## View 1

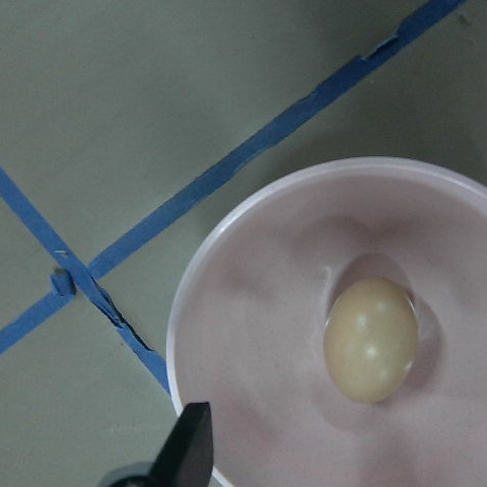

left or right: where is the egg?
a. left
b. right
b.
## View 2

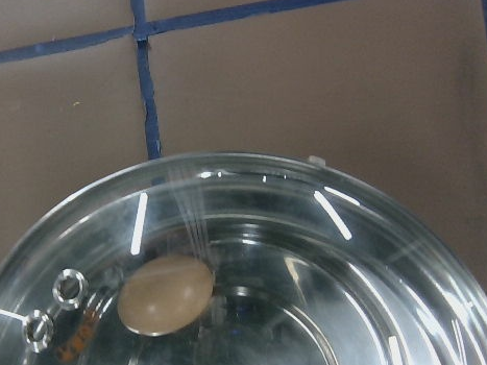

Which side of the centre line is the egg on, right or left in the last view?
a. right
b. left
b.
